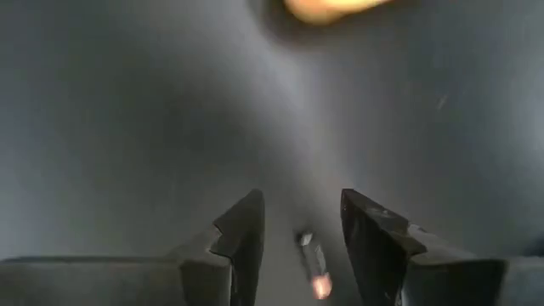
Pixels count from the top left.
- distance from fingertips to the small battery seen at (318, 275): 0.15 m.
